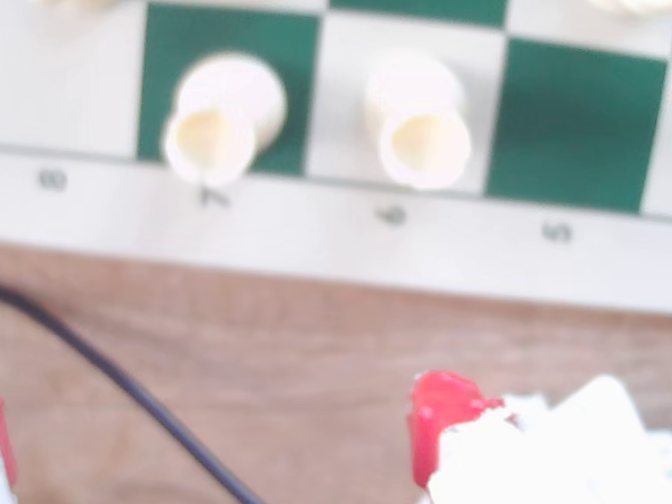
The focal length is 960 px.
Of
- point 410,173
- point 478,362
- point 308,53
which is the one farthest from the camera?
point 478,362

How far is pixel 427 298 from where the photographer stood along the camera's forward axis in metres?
0.213

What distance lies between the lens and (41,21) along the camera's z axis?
7.50 inches

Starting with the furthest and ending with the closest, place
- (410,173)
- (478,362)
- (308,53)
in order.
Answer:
(478,362) > (308,53) > (410,173)

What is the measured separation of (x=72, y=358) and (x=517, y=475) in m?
0.152

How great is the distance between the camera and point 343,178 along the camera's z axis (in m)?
0.203

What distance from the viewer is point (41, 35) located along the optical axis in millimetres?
192

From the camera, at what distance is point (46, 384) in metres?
0.223

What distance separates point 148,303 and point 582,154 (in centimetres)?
10.2

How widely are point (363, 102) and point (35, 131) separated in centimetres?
7.2

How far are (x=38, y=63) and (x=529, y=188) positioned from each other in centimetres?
11.0

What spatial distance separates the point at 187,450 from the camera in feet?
0.713

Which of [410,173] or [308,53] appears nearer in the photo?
[410,173]

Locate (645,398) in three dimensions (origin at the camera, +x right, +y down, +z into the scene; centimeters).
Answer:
(7.7, 3.7, 22.3)

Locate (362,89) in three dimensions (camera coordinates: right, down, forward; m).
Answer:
(0.006, -0.034, 0.196)

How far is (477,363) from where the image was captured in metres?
0.219

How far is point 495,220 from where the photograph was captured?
8.09 inches

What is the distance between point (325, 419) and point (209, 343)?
3.3cm

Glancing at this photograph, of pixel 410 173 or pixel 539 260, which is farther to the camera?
pixel 539 260

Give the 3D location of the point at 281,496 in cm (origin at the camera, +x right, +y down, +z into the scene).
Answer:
(-1.4, 6.2, 23.3)

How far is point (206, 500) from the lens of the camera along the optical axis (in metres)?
0.234

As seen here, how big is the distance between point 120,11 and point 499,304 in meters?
0.106
